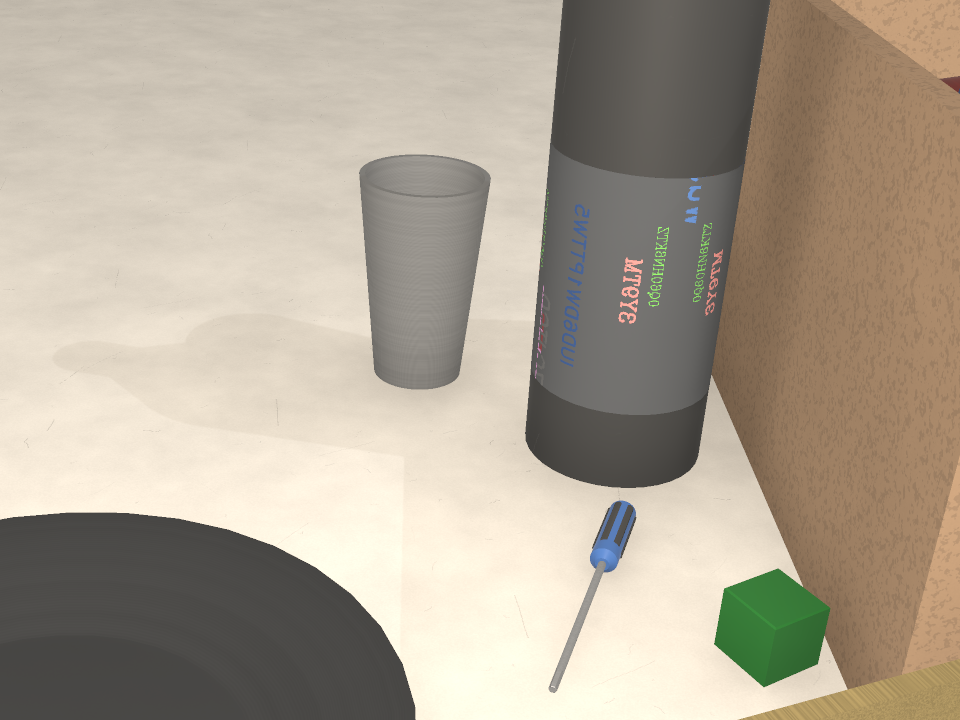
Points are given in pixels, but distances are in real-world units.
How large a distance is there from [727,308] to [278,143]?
48.9 cm

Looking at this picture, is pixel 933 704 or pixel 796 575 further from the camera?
pixel 796 575

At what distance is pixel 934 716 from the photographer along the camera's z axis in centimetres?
38.7

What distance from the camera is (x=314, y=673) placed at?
467 mm

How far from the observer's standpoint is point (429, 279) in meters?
0.657

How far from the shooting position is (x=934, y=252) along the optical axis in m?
0.430

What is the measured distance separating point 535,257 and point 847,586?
1.360 ft

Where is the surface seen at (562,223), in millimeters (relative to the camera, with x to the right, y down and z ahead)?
(37, -61, 578)

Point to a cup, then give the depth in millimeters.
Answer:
(421, 263), 652 millimeters

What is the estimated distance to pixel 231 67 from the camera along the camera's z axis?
49.62 inches

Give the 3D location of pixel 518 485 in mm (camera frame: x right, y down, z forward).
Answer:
(18, 60, 613)

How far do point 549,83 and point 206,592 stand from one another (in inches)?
34.37

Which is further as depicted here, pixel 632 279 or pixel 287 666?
pixel 632 279

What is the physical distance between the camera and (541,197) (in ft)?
3.208

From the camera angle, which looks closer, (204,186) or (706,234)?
(706,234)

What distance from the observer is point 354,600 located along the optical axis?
1.604 ft

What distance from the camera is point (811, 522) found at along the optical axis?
1.793ft

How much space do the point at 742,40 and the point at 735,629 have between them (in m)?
0.238
